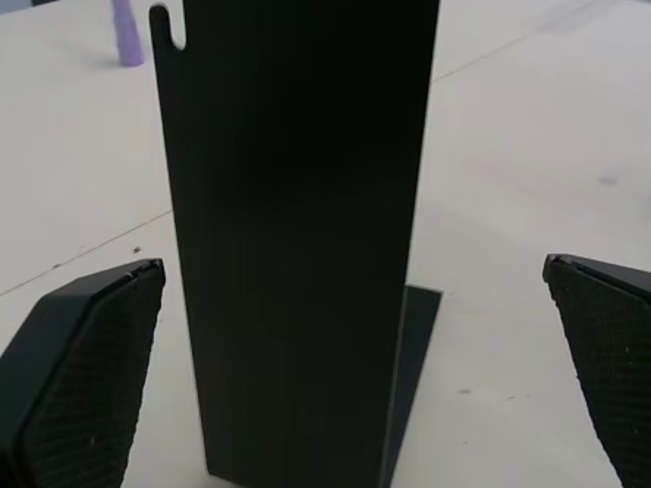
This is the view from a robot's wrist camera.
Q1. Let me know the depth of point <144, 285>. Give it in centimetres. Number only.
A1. 9.3

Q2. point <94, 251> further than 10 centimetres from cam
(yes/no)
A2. yes

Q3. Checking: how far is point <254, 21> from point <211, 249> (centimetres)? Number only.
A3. 4.9

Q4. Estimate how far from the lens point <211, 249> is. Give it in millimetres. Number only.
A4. 123

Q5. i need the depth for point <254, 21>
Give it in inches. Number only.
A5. 3.7

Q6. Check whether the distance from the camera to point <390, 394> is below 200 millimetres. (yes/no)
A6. yes

